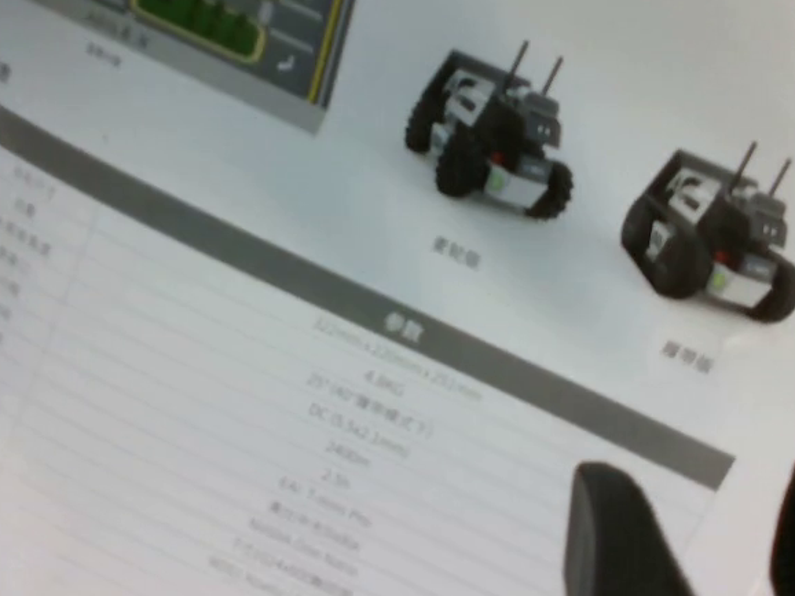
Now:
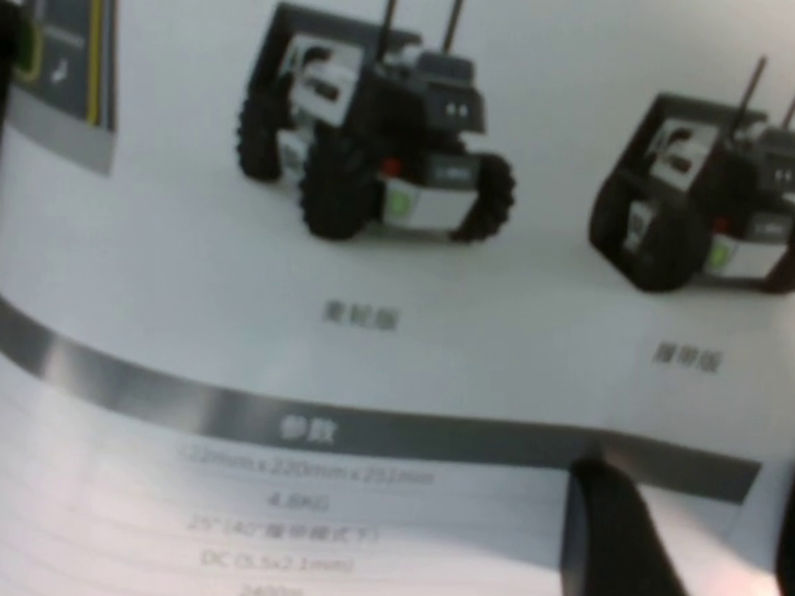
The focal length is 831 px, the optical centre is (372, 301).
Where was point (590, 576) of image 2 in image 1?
on the gripper
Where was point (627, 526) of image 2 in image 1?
on the gripper
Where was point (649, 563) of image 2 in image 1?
on the gripper
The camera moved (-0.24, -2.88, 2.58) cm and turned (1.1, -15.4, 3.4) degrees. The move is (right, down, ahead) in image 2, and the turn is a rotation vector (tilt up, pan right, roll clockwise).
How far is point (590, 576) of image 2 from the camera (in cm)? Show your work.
Same point in image 1: it moves with the camera, so can't triangulate
Estimated depth ~ 8.7 cm
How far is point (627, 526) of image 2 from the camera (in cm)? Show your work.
Same point in image 1: it moves with the camera, so can't triangulate
Estimated depth ~ 9.6 cm
